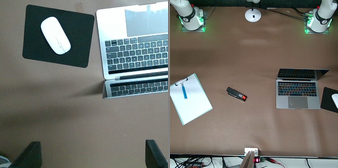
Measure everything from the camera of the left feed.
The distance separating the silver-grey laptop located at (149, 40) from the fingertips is 43.5 cm.
